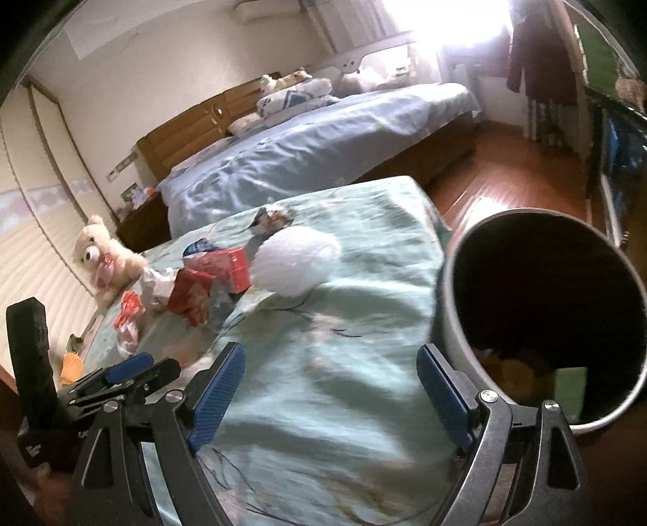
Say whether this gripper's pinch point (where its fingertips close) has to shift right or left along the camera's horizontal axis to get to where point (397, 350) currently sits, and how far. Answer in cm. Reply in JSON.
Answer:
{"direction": "right", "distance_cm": 4.8}

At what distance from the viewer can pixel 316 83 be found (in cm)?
141.0

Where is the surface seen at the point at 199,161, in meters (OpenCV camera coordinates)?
(-1.111, -1.005, 1.773)

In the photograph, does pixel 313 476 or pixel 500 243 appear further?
pixel 500 243

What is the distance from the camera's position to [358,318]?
0.203 metres

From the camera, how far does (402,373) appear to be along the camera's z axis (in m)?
0.156

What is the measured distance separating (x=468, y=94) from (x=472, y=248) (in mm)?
1589

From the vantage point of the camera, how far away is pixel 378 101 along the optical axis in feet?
2.676

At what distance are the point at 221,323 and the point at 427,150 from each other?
1.142 metres

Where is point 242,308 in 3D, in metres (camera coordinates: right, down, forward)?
(-0.094, 0.033, 0.260)

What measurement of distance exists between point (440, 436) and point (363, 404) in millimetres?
56

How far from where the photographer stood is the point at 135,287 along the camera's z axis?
17.42 inches

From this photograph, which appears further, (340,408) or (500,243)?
(500,243)

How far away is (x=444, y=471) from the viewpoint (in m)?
0.101

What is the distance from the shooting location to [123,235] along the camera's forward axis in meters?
1.627

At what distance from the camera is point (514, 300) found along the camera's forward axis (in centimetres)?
20.7

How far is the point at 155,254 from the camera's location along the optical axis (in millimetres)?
524

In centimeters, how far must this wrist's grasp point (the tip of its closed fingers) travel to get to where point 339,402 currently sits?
5.7

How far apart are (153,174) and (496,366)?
269.3 cm

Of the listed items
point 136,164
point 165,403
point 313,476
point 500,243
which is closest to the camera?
point 165,403

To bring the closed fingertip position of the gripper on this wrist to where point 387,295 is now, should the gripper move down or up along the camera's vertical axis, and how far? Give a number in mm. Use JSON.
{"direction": "up", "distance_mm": 22}

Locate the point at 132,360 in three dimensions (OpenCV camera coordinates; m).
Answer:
(-0.198, 0.083, 0.184)

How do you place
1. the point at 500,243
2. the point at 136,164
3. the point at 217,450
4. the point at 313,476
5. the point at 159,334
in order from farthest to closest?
the point at 136,164 > the point at 159,334 > the point at 500,243 > the point at 217,450 > the point at 313,476

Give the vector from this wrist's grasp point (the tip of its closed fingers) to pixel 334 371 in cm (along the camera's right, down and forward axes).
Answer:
(0.3, 3.2, 4.5)

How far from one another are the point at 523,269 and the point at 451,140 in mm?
1274

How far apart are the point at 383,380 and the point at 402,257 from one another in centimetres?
12.1

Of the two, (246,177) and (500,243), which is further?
(246,177)
